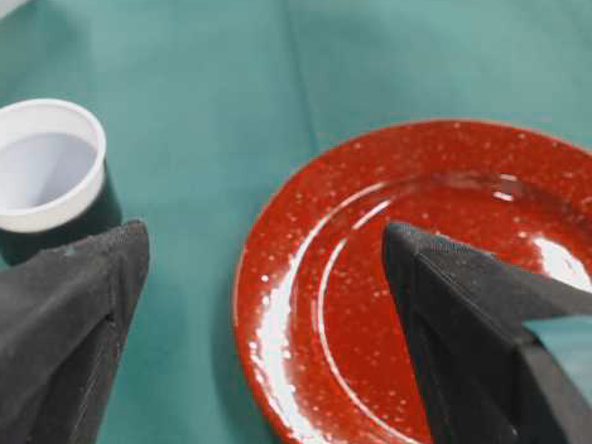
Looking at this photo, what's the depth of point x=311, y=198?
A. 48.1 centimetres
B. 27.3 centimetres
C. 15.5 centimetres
A
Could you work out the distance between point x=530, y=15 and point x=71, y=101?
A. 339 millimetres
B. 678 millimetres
A
